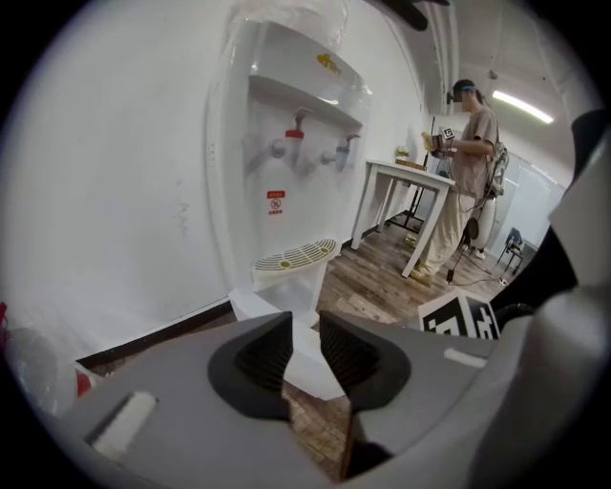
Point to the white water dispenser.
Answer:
[286,162]

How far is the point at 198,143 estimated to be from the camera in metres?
0.28

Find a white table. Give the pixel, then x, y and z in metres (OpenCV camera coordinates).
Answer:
[406, 177], at (0.646, -0.432, 0.787)

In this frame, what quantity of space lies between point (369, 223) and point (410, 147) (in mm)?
1503

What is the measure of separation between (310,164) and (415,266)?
3.988 feet

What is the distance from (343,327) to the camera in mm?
76

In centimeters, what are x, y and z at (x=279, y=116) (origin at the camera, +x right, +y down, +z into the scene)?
(-4.1, -18.4, 16.6)

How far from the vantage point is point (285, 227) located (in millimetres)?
284

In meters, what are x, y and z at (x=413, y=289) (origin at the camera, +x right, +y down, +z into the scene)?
(0.769, 0.340, 0.877)

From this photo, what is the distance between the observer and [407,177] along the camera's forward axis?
2.566ft

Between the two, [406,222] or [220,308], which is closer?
[220,308]

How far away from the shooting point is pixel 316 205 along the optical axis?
0.31 metres

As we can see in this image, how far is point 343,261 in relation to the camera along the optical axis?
1087 mm

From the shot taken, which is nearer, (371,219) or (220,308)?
(220,308)

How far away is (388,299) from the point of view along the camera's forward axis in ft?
2.59

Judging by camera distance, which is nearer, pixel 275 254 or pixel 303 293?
pixel 275 254

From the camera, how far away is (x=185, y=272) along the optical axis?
1.302 ft

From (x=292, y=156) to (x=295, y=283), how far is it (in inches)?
19.45

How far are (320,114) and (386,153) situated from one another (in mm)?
1268

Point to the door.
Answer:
(305, 368)
